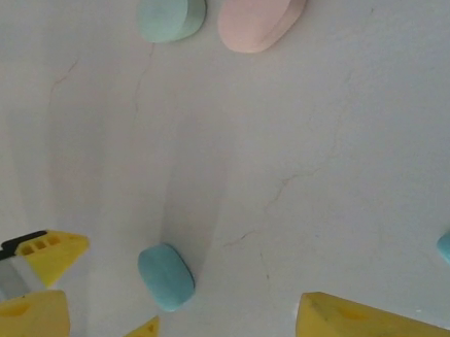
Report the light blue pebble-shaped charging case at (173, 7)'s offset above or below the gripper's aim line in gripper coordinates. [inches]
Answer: Up: 1.7 inches.
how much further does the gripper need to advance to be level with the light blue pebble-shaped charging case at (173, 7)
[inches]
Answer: 9.6 inches.
